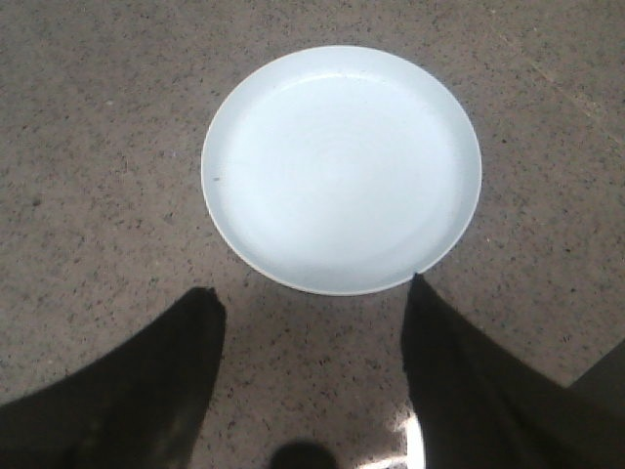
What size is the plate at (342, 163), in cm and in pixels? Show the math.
True size ≈ 18.4 cm
Edge pixels: (201, 170), (480, 170)
Apparent size = 480 - 201 = 279 px
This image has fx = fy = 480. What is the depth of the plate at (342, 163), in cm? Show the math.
Distance = focal length · true size / apparent size = 480 · 18.4 / 279 = 31.7 cm
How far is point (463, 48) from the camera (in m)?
0.371
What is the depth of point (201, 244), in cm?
32.0
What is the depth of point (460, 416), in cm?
8.6
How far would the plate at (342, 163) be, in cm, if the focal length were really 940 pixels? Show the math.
Distance = focal length · true size / apparent size = 940 · 18.4 / 279 = 62.0 cm
